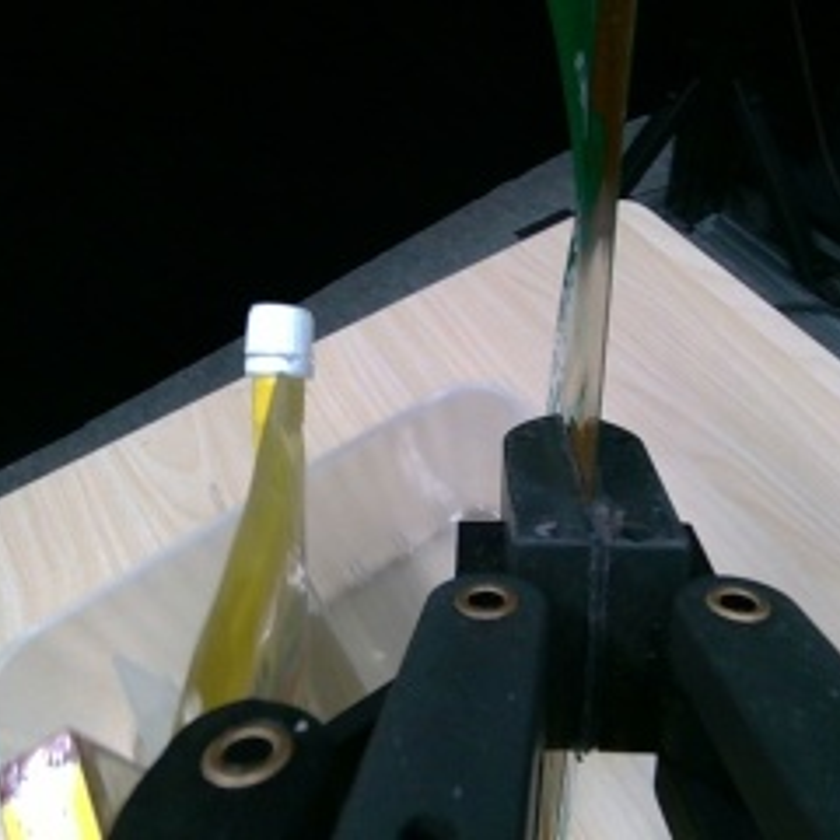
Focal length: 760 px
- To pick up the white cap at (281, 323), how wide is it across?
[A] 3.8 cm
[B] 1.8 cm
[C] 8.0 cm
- [B] 1.8 cm
